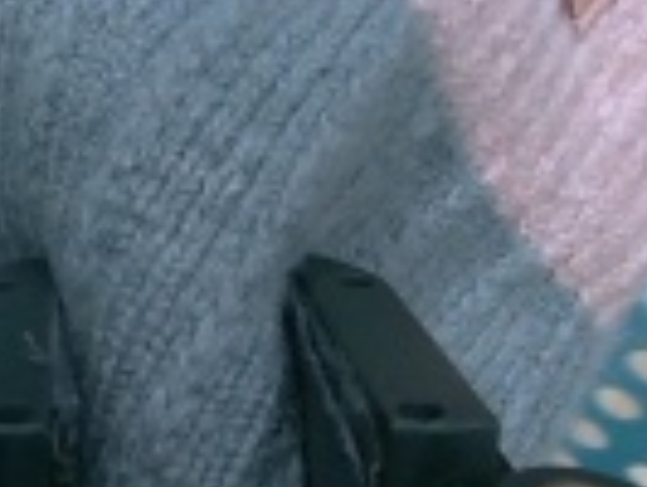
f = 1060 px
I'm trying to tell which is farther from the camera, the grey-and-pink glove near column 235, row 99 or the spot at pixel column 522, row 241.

spot at pixel column 522, row 241

